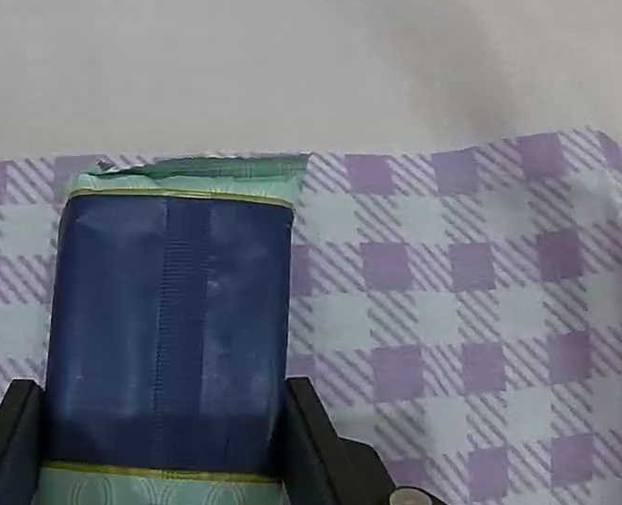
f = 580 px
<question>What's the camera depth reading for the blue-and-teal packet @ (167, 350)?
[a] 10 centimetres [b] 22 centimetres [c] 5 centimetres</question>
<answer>a</answer>
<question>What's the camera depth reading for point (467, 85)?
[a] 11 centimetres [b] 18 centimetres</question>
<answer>b</answer>
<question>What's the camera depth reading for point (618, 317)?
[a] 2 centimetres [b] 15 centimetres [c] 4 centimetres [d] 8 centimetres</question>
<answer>b</answer>
